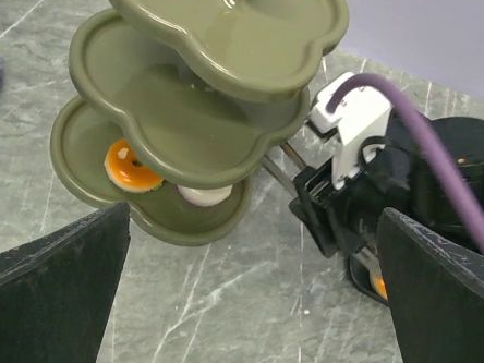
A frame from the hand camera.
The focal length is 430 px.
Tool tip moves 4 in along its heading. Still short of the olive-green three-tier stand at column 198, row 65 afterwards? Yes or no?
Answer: yes
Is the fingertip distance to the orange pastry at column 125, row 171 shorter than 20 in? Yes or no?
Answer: yes
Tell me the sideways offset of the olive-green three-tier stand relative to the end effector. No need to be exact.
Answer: left: 2 in
